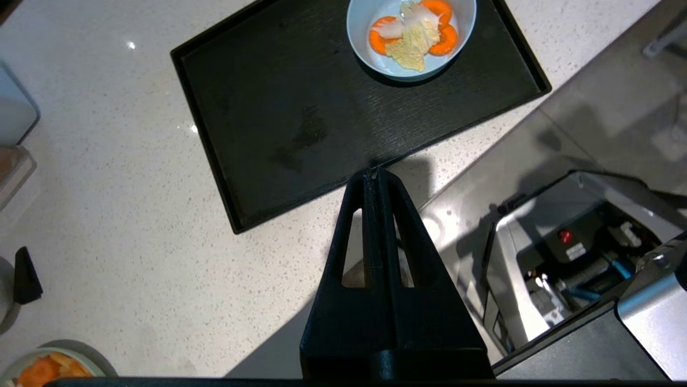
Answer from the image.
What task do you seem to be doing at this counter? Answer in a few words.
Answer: Handling or clearing bowls of food
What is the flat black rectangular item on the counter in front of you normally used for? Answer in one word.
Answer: Carrying
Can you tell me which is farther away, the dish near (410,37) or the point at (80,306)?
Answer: point at (80,306)
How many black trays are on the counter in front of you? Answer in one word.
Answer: One
